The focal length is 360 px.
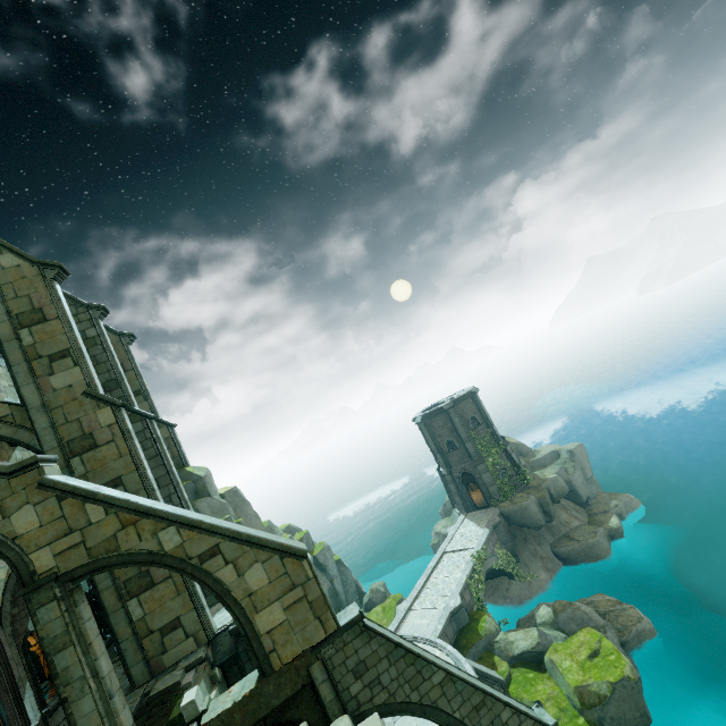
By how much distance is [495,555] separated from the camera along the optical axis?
89.2ft

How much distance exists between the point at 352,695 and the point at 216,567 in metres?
5.13

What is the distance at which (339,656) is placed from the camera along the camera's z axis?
10094 mm

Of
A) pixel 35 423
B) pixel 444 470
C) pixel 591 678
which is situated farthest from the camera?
pixel 444 470

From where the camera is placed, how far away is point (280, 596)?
33.1ft

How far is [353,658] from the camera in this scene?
10.2 metres

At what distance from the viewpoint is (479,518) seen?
3120cm

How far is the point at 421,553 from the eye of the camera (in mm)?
53031

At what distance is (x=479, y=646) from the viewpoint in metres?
19.9

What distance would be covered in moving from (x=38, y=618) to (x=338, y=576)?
21.7 m

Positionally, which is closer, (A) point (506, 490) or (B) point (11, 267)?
(B) point (11, 267)

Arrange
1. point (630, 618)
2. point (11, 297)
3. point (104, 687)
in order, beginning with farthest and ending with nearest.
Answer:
point (630, 618) > point (11, 297) > point (104, 687)

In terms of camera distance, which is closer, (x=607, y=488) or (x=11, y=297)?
(x=11, y=297)

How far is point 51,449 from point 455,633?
22083 mm

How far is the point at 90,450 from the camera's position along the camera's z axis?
13367mm

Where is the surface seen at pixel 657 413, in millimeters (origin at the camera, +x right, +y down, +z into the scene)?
(50456, 8652, 62219)

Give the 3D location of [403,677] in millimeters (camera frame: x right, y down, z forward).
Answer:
(1149, 8984, 10359)

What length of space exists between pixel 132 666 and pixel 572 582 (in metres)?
28.7

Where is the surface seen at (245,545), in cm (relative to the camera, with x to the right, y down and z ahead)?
(-329, 510, 1016)

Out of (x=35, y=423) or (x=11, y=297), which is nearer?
(x=35, y=423)

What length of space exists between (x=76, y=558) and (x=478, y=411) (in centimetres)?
3121

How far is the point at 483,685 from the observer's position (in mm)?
11258

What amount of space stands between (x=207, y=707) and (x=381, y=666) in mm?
4686
